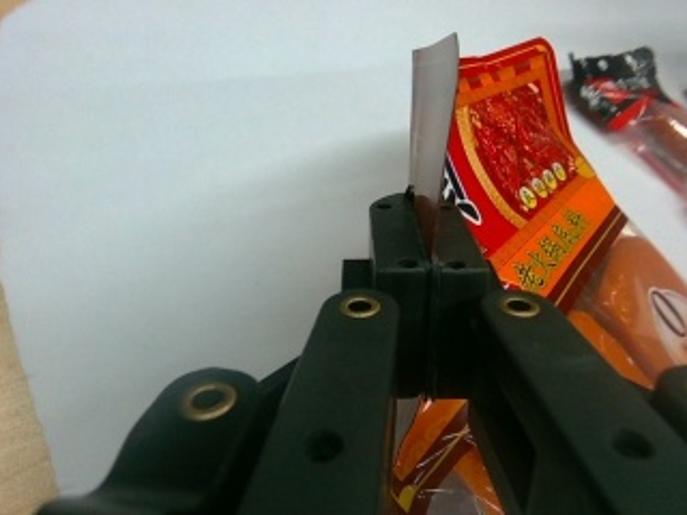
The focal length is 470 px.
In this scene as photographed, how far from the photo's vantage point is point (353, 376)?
0.063m

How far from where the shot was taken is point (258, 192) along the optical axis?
0.665 feet

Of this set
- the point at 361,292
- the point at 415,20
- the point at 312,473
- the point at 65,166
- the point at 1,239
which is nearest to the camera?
the point at 312,473

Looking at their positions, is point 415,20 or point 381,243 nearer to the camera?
point 381,243

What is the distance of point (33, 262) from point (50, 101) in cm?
8.1

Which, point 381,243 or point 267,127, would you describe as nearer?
point 381,243

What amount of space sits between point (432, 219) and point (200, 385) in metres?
0.059

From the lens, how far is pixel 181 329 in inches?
6.29

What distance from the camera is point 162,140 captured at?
206 mm

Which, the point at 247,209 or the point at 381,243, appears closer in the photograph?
the point at 381,243

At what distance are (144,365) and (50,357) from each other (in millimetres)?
27

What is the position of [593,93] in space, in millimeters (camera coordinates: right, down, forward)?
(171, -112, 303)

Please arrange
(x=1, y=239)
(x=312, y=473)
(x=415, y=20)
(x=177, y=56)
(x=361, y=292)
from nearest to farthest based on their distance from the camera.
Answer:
1. (x=312, y=473)
2. (x=361, y=292)
3. (x=1, y=239)
4. (x=177, y=56)
5. (x=415, y=20)

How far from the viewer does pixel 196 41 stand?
25.2 centimetres

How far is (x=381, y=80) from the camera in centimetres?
27.5

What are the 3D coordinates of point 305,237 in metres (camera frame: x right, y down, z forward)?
(-0.015, -0.009, 0.195)

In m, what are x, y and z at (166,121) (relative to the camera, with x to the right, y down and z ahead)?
(-0.079, -0.061, 0.213)

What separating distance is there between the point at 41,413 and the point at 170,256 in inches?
2.44

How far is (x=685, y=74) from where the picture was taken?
0.407m

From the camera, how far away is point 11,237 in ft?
0.544

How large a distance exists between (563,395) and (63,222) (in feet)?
0.575

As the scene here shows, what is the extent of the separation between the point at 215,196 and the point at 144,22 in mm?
123

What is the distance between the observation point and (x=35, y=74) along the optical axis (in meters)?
0.210
